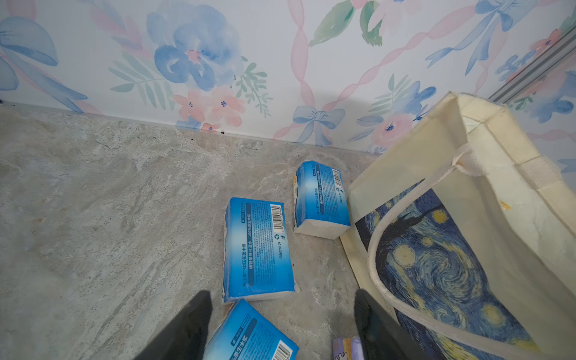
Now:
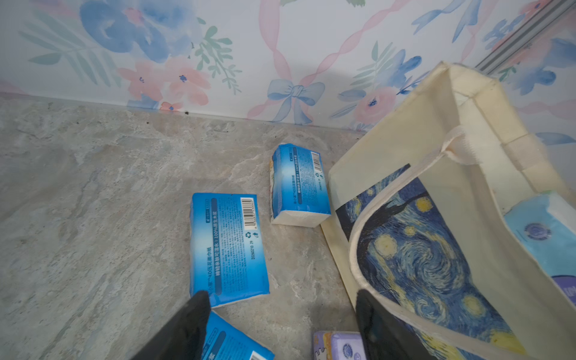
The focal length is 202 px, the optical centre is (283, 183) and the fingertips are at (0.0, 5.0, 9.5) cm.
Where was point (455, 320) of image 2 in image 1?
[475, 329]
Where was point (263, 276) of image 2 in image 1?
[289, 275]
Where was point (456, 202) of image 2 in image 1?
[469, 212]
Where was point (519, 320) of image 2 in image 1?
[535, 323]
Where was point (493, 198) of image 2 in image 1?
[500, 205]
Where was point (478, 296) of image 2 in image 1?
[497, 305]
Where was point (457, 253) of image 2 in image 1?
[474, 262]
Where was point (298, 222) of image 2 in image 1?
[319, 232]
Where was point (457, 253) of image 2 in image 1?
[474, 263]
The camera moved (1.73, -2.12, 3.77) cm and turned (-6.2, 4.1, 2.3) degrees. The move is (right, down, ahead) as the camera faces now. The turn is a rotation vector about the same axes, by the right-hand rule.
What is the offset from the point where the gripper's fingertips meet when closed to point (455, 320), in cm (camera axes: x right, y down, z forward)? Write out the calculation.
Match in image 1: (475, 329)
Lens distortion: small
With the camera's turn undone = (475, 329) rotated by (6.2, -4.1, -2.3) degrees = (443, 284)
Disparity in y = 284 - 320 = -36 px
Pixels from centre = 284 - 183 = 101 px
Depth = (focal length * move down - pixels from centre * move ahead) / disparity = (202 * (-2.12) - 101 * 3.77) / (-36) = (-428.24 - 380.77) / (-36) = -809.01 / (-36) = 22.5 cm
Right of the camera ≈ 19.2 cm
Down from the camera ≈ 14.3 cm
From the fingertips = (right, down, depth) - fingertips = (19.2, 14.3, 22.5) - (0.0, 5.0, 9.5) = (19.2, 9.3, 13.0) cm
Between the fingers? no
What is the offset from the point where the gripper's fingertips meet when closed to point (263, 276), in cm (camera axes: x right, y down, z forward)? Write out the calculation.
Match in image 1: (289, 275)
Lens distortion: small
With the camera's turn undone = (289, 275) rotated by (6.2, -4.1, -2.3) degrees = (278, 250)
Disparity in y = 250 - 276 = -26 px
Pixels from centre = 250 - 183 = 67 px
Depth = (focal length * move down - pixels from centre * move ahead) / disparity = (202 * (-2.12) - 67 * 3.77) / (-26) = (-428.24 - 252.59) / (-26) = -680.83 / (-26) = 26.2 cm
Right of the camera ≈ -2.6 cm
Down from the camera ≈ 11.4 cm
From the fingertips = (right, down, depth) - fingertips = (-2.6, 11.4, 26.2) - (0.0, 5.0, 9.5) = (-2.6, 6.4, 16.7) cm
Between the fingers? no
